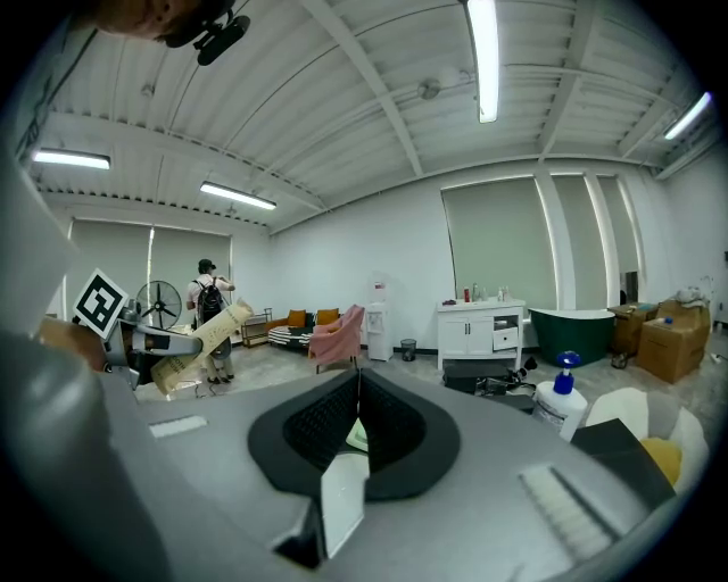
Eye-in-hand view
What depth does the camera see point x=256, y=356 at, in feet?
8.3
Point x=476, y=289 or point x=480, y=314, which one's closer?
point x=480, y=314
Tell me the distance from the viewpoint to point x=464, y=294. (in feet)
6.6
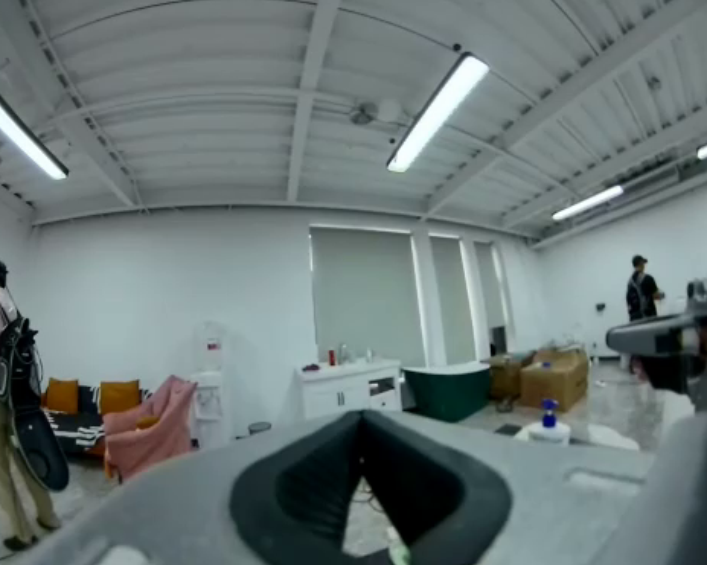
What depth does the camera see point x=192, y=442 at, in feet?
5.5
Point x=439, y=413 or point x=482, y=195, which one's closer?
point x=439, y=413
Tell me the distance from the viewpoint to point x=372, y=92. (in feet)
4.7
